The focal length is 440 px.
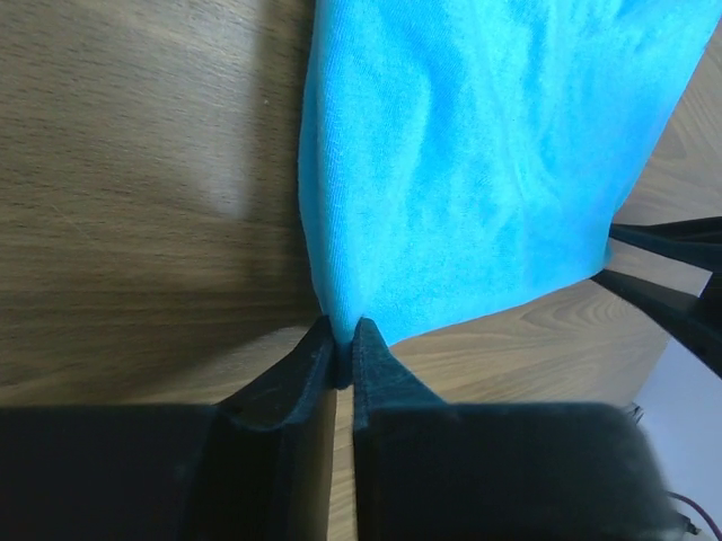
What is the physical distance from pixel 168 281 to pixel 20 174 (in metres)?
0.040

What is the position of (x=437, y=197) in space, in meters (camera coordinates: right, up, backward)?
(0.026, 0.029, -0.160)

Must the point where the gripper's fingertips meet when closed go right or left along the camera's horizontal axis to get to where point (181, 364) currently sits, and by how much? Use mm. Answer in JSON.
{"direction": "left", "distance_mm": 48}

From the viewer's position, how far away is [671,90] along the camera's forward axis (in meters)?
0.242

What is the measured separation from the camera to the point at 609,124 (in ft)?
0.719

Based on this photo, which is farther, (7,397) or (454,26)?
(454,26)

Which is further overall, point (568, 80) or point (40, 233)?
point (568, 80)

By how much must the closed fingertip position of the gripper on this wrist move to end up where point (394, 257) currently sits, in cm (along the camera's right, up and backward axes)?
(1.7, 2.3, -0.8)

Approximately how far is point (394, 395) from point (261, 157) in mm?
73

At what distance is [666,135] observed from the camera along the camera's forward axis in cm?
29.5

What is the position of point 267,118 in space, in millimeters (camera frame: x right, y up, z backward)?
(-25, 41, -114)

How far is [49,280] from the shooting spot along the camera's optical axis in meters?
0.098

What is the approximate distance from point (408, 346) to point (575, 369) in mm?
276

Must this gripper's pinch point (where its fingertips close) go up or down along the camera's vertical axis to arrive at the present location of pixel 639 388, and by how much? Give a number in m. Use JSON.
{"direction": "down", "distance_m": 0.163}

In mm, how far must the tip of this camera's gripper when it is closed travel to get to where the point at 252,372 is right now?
36

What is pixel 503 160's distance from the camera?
0.173 metres

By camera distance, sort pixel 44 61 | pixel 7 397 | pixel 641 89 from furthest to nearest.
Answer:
pixel 641 89
pixel 7 397
pixel 44 61

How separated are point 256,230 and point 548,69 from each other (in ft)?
0.422

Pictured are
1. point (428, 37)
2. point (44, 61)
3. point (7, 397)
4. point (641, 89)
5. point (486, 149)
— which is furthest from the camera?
point (641, 89)

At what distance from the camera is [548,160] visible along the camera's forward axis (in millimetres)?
199

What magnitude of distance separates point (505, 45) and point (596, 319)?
0.300 meters

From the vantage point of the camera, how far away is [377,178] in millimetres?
137

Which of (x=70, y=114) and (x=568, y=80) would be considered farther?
(x=568, y=80)

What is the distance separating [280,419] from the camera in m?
0.067

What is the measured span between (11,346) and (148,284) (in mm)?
31

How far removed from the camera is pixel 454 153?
15.5 cm

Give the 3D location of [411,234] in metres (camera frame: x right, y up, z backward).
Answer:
(0.017, 0.015, -0.160)
